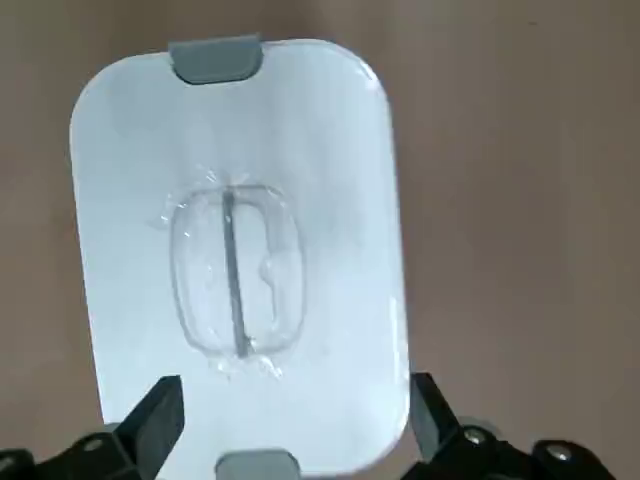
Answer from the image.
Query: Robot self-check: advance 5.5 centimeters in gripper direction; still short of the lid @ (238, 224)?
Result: Yes
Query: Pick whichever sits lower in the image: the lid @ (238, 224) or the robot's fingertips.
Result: The robot's fingertips
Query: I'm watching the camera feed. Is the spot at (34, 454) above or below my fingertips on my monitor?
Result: Below
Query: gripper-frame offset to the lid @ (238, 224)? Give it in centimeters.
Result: Left: 4.9 centimeters, then up: 5.3 centimeters, then forward: 11.9 centimeters
